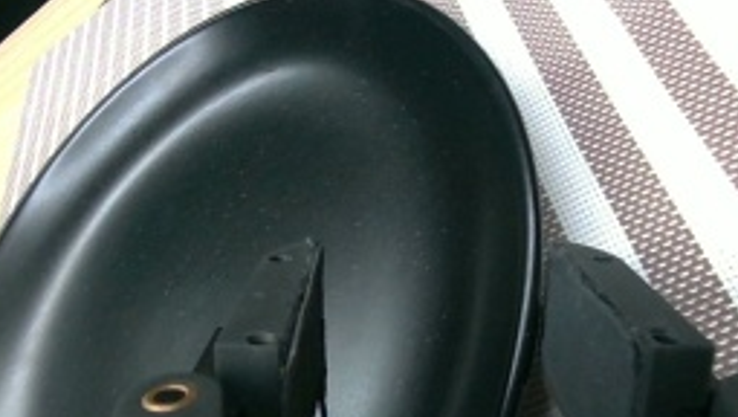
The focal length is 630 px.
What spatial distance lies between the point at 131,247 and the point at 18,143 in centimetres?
16.8

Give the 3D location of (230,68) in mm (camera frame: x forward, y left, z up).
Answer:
(221, 48, 48)

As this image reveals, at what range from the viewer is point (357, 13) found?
18.1cm

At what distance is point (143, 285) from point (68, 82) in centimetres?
18.4

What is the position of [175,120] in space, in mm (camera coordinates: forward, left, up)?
(234, 71, 32)

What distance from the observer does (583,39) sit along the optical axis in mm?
165

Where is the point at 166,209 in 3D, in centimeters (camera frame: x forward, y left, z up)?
(21.9, 7.0, -0.1)

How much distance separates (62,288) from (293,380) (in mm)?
187

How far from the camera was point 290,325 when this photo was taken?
74mm

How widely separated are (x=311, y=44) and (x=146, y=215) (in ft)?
0.28

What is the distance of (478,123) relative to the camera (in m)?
0.13

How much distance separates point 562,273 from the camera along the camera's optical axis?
8.7 centimetres

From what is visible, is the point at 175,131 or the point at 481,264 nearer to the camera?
the point at 481,264

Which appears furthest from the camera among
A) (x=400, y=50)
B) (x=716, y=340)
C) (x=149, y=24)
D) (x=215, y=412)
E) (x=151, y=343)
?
(x=149, y=24)

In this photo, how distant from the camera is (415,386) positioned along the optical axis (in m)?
0.12

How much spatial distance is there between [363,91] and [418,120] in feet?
0.09

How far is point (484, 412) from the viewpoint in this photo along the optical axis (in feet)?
0.29

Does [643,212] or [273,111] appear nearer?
[643,212]

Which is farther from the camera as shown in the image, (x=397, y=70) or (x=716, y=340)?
(x=397, y=70)

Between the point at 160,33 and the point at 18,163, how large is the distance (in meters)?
0.10

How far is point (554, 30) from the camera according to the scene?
172mm

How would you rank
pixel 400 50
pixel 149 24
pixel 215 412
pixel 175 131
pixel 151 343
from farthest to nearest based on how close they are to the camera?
1. pixel 149 24
2. pixel 175 131
3. pixel 151 343
4. pixel 400 50
5. pixel 215 412

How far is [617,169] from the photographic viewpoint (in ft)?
0.46
